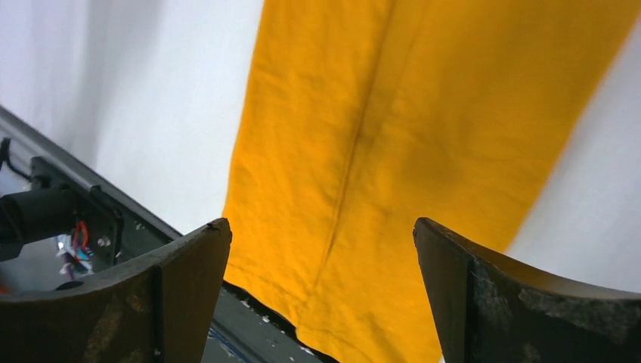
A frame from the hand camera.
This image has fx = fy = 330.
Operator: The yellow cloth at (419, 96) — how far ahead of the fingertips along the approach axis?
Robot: 9.7 centimeters
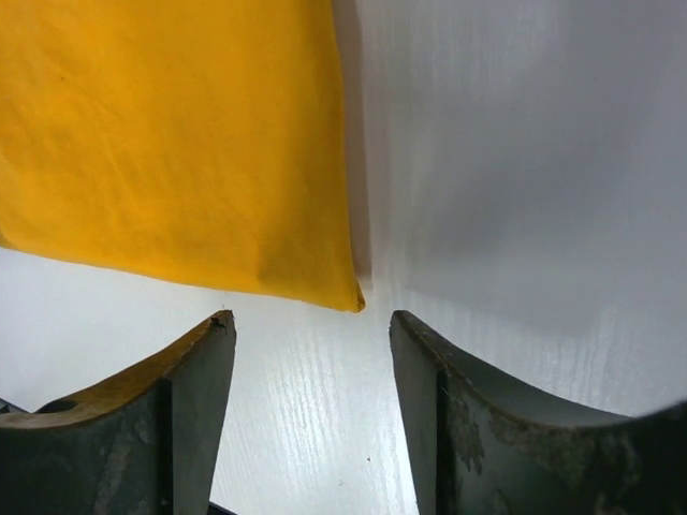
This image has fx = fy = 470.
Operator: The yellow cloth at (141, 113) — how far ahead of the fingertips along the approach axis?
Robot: 7.4 centimeters
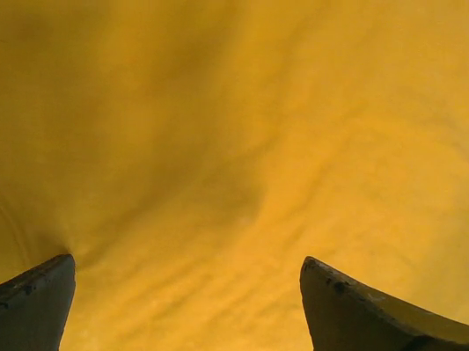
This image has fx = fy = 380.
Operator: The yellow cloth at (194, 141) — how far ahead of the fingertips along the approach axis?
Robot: 3.7 centimeters
